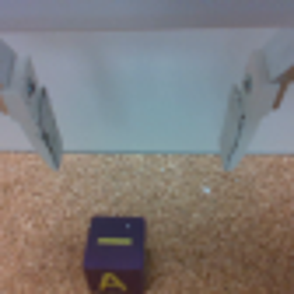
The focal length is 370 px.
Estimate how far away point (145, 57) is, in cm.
25.1
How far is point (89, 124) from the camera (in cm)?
29.4
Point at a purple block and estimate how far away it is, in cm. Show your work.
Position in the image: (113, 264)
Opposite edges: (85, 255), (141, 255)
Size in pixels = 141 - 85 = 56 px
Actual size ≈ 3.2 cm
Depth = focal length * actual size / size in pixels = 370 * 3.2 / 56 = 21.1 cm
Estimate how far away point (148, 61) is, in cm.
25.3
